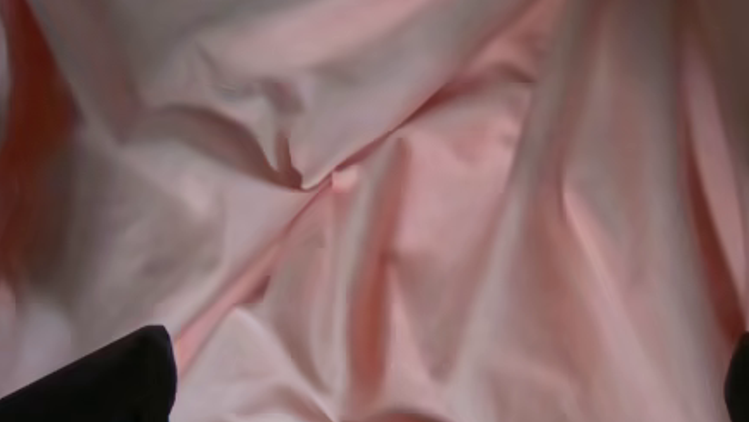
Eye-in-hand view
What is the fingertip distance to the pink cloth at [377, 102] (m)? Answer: 0.12 m
